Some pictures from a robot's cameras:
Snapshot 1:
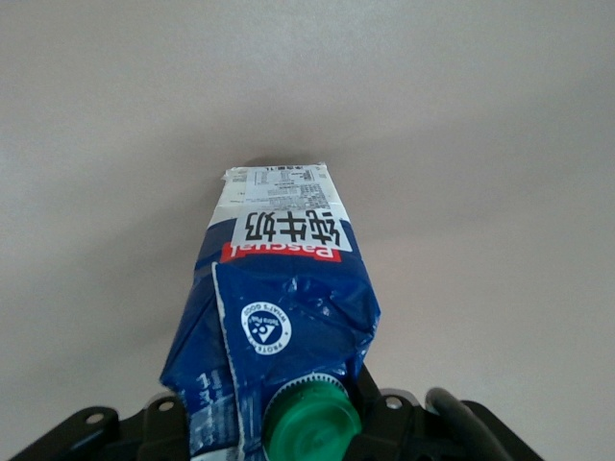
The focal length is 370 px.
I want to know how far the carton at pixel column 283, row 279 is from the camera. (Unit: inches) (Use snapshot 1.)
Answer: 5.2 in
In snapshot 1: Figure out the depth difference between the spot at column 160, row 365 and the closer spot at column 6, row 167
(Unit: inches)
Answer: 3.0 in
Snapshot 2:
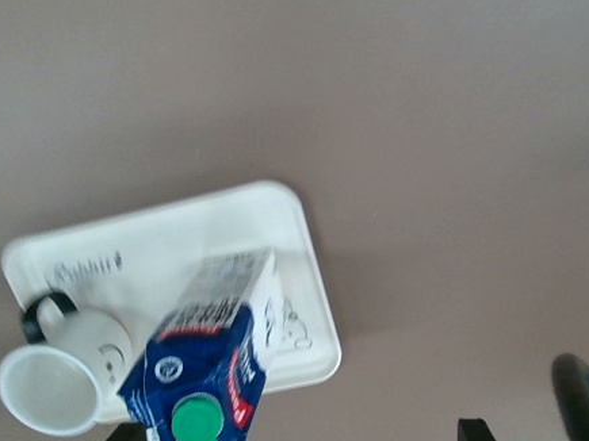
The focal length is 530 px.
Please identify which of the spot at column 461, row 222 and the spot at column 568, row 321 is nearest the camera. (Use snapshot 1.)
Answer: the spot at column 461, row 222
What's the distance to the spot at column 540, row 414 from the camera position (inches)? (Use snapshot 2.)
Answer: 21.5 in
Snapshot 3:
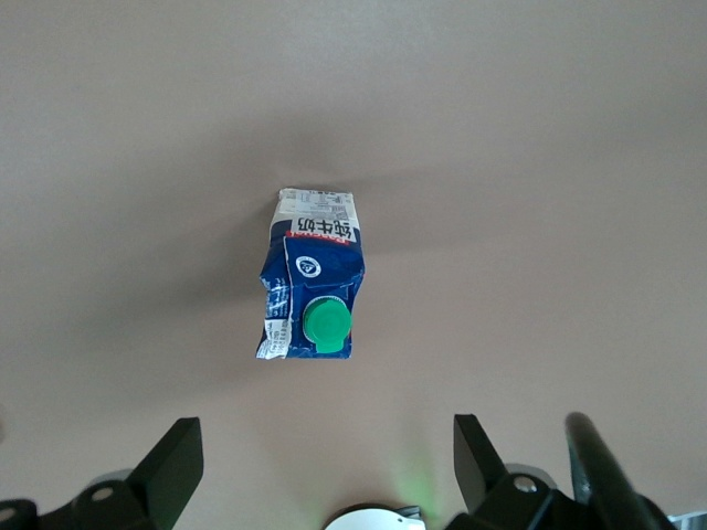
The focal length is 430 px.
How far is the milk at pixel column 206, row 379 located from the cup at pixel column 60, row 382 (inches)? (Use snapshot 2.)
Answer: 9.7 in
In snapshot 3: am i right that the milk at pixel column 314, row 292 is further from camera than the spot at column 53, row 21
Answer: nope
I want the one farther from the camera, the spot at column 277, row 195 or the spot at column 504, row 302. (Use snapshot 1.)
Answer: the spot at column 504, row 302
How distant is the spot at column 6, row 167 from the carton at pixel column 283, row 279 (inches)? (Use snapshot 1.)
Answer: 10.5 in
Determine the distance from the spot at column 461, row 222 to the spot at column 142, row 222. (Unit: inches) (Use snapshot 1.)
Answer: 10.5 in
